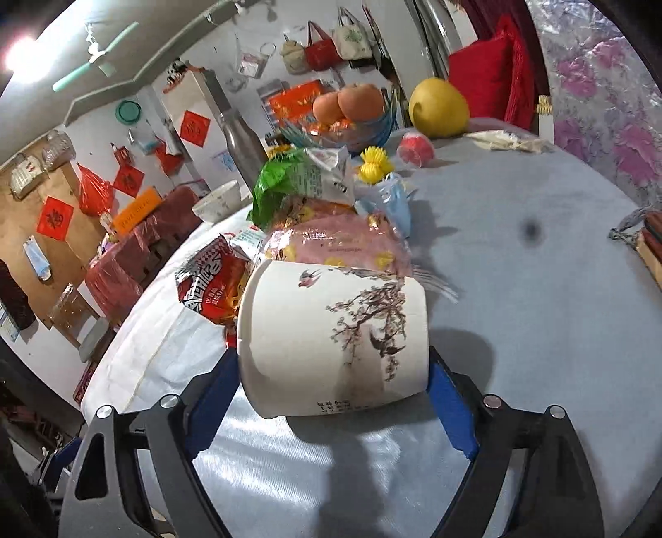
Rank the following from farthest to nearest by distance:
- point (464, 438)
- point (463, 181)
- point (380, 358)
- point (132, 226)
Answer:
point (132, 226) > point (463, 181) > point (380, 358) > point (464, 438)

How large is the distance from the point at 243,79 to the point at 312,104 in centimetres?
90.5

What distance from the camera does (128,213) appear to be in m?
1.196

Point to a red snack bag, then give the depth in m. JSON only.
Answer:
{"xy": [210, 289], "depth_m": 0.170}

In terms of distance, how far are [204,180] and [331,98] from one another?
2.656m

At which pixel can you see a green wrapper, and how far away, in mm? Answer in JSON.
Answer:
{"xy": [286, 184], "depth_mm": 178}

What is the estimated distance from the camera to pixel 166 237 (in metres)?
1.453

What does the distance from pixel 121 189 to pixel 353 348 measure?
2889 mm

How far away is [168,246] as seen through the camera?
4.874 ft

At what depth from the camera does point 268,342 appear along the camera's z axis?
0.103m

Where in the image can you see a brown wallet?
(653, 245)

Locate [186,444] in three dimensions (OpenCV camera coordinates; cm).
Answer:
(-4.2, 4.7, 5.4)

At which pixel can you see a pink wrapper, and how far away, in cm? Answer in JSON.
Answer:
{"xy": [331, 243], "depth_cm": 14.4}

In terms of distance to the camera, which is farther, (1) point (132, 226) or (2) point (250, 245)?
(1) point (132, 226)

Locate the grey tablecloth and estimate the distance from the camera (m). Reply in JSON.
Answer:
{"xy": [538, 331], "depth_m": 0.105}

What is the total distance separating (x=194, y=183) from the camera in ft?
8.306

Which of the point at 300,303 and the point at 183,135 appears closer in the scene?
the point at 300,303

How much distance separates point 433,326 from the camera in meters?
0.140

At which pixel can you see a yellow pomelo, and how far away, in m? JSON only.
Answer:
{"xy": [438, 108], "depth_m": 0.366}

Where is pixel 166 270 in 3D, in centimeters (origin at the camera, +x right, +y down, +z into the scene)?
(-32.2, -2.3, 42.0)

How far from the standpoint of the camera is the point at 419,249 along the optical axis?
19.5 cm

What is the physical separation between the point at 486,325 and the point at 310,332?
9.9 centimetres

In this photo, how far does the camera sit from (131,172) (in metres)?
1.885
